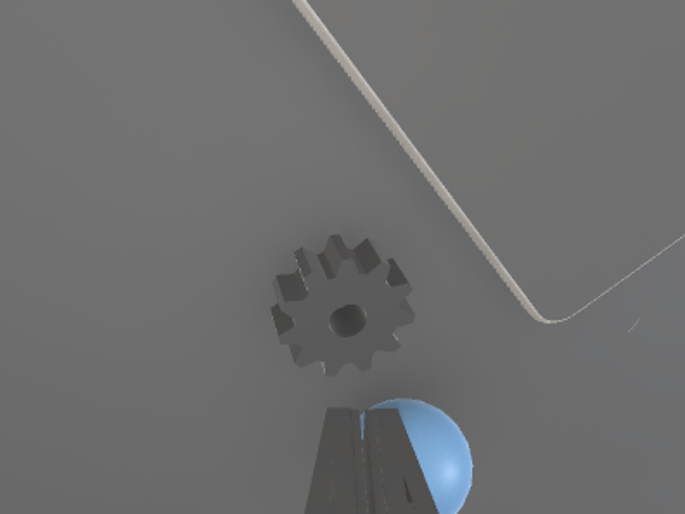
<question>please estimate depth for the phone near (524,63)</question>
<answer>about 15.2 cm</answer>
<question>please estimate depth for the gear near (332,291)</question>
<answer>about 16.3 cm</answer>
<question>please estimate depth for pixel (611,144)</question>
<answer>about 16.9 cm</answer>
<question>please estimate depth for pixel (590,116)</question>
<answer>about 16.4 cm</answer>
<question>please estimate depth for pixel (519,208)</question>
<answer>about 17.2 cm</answer>
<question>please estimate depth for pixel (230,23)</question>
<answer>about 14.0 cm</answer>
